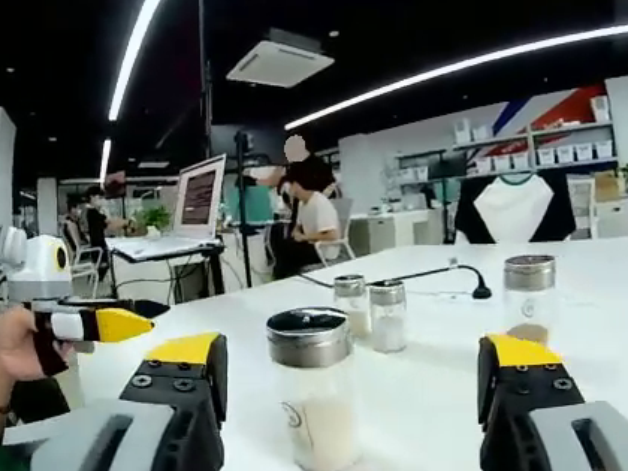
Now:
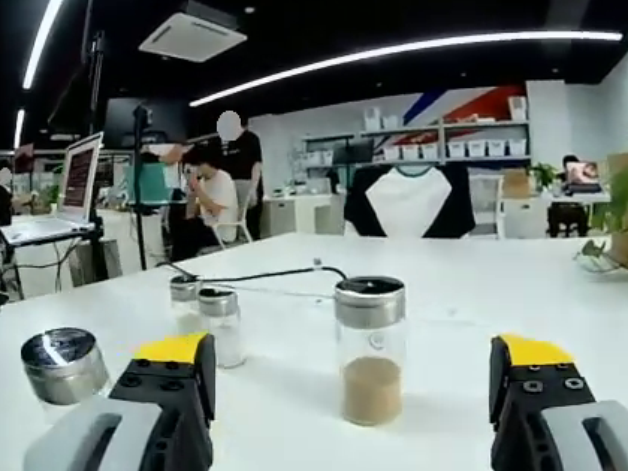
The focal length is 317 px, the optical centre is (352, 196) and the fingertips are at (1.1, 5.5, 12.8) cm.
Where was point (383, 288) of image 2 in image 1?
[540, 260]
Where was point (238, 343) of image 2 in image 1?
[402, 330]
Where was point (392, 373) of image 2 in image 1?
[543, 331]
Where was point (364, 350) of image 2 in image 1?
[519, 318]
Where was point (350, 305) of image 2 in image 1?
[519, 273]
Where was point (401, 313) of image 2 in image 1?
[552, 280]
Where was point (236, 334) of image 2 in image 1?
[401, 322]
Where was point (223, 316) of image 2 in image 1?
[391, 305]
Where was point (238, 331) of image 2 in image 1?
[403, 319]
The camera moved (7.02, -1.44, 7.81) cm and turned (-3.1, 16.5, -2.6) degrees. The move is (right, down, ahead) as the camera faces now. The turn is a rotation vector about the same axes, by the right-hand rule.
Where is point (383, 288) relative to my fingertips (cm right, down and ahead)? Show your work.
In image 1: (540, 260)
Lens distortion: too large to triangulate
Estimated depth ≈ 22.5 cm
Right of the camera ≈ 2.3 cm
Down from the camera ≈ 6.7 cm
From the fingertips = (right, down, depth) - fingertips = (2.3, 6.7, 22.5) - (1.1, 5.5, 12.8) = (1.2, 1.2, 9.7) cm
Is that point where the fingertips would close? no
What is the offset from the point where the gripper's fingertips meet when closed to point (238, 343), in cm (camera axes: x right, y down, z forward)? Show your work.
In image 1: (402, 330)
Lens distortion: too large to triangulate
Estimated depth ≈ 30.3 cm
Right of the camera ≈ -12.4 cm
Down from the camera ≈ 16.0 cm
From the fingertips = (right, down, depth) - fingertips = (-12.4, 16.0, 30.3) - (1.1, 5.5, 12.8) = (-13.5, 10.5, 17.5) cm
Is that point where the fingertips would close? no
